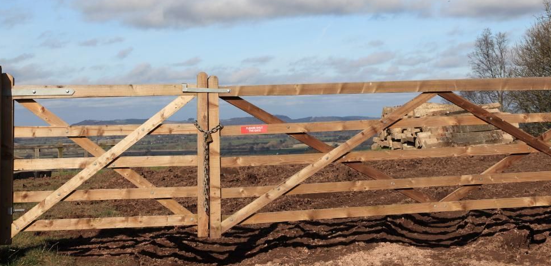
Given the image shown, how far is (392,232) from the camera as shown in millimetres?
7239

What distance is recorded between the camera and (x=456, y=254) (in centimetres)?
628

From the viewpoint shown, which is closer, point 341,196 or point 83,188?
point 341,196

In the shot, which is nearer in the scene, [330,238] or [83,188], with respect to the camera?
[330,238]

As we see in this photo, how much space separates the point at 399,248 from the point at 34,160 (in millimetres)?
4403

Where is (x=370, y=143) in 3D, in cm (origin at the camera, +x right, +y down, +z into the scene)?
(486, 52, 2777)

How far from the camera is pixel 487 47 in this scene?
155 feet

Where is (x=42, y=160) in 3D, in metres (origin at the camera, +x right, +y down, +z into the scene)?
(-2.71, 0.32, 6.47)

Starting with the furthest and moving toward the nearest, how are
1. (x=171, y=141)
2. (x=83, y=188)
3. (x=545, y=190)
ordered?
(x=171, y=141) > (x=83, y=188) > (x=545, y=190)

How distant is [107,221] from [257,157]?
1885 mm

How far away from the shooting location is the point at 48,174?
650 inches

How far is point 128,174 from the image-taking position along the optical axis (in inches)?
282

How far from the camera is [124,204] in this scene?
1043 centimetres

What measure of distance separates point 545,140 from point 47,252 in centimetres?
626

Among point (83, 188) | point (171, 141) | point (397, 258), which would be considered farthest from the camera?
point (171, 141)

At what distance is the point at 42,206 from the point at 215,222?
1956 millimetres

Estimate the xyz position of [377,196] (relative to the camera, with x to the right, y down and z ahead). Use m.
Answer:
(1.77, 1.11, 9.45)

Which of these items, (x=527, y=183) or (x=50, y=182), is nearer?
(x=527, y=183)

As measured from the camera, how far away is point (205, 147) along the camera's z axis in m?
6.25

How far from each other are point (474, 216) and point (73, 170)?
1617cm

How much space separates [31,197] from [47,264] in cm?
80

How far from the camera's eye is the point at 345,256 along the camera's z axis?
6322 millimetres

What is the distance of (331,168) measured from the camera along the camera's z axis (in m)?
14.3
